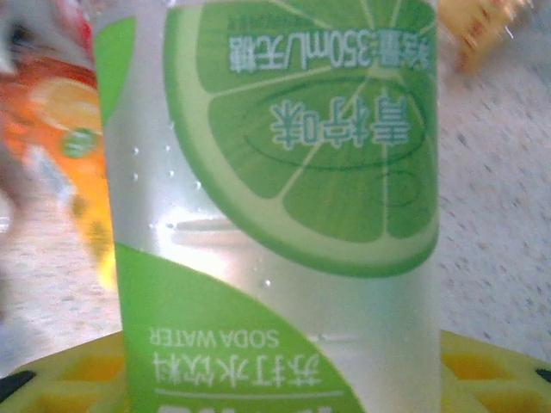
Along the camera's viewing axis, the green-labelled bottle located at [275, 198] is 5 cm out.
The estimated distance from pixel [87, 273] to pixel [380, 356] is 21 cm.
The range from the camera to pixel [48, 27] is 22 cm.
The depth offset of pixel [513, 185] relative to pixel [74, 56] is -5 cm.
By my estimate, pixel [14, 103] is 17 cm from the camera.
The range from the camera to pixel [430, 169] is 6 cm.
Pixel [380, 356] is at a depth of 5 cm.
